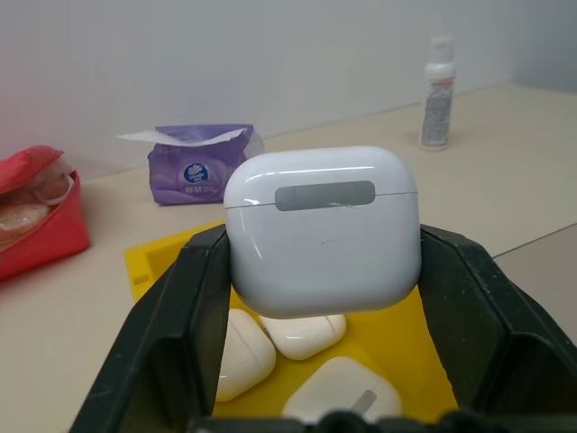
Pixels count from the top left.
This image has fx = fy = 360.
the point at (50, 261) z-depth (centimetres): 32.0
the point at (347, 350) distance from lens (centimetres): 20.3
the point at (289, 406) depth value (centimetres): 16.2
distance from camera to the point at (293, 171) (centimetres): 9.0
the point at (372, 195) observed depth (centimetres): 8.8
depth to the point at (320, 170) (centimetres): 8.9
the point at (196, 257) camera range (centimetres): 7.8
